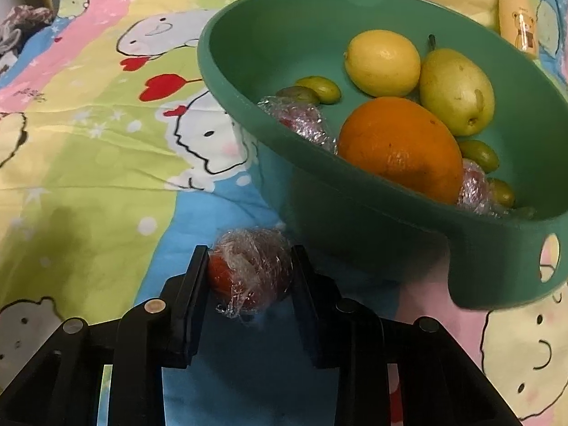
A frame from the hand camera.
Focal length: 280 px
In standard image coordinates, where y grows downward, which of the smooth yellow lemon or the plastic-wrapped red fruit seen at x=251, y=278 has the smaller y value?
The smooth yellow lemon.
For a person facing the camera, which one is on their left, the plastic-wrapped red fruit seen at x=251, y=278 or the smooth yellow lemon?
The smooth yellow lemon.
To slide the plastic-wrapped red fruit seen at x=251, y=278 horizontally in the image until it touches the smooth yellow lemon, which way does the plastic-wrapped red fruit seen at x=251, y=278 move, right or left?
Right.
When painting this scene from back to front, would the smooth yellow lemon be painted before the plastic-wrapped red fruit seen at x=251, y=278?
Yes.
